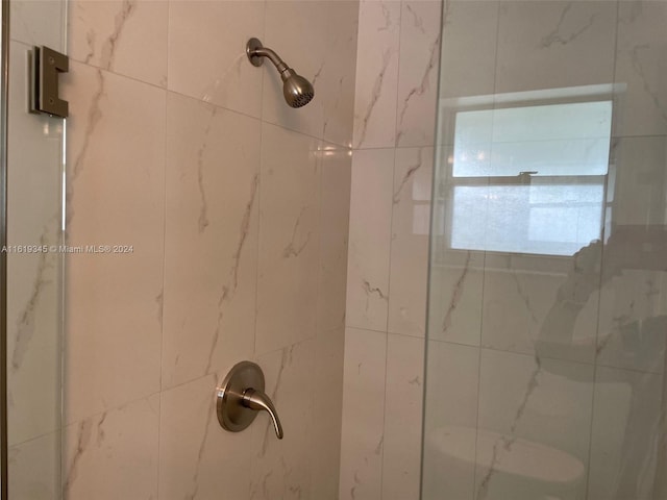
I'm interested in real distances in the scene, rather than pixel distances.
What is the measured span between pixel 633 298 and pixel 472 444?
58cm

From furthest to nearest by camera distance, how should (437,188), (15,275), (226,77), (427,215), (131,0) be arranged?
(427,215) → (437,188) → (226,77) → (131,0) → (15,275)

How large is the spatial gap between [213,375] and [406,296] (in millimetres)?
744

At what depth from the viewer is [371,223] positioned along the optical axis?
5.45ft

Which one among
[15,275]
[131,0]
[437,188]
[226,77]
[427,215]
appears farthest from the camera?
[427,215]

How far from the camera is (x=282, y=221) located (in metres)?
1.33

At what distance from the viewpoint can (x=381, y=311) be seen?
5.44 ft

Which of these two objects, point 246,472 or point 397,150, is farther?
point 397,150

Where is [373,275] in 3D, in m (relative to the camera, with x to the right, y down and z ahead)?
(0.14, 0.09, 1.67)

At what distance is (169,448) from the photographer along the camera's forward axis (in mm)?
1019

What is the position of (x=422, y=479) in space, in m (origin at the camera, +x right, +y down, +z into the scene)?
(0.26, 0.67, 1.38)

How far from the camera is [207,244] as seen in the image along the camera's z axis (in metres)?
1.08

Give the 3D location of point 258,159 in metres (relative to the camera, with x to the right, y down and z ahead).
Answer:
(-0.19, -0.23, 1.22)

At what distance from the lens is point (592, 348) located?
1188 mm

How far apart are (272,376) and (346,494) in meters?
0.72

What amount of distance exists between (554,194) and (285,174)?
714mm

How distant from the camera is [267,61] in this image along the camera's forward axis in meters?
1.22

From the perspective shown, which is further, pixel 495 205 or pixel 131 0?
pixel 495 205

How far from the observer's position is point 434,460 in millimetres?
1362

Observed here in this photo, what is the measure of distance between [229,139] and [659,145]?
101 cm

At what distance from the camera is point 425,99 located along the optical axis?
1.55m

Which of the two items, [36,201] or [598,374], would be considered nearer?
[36,201]

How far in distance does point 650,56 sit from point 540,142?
296mm
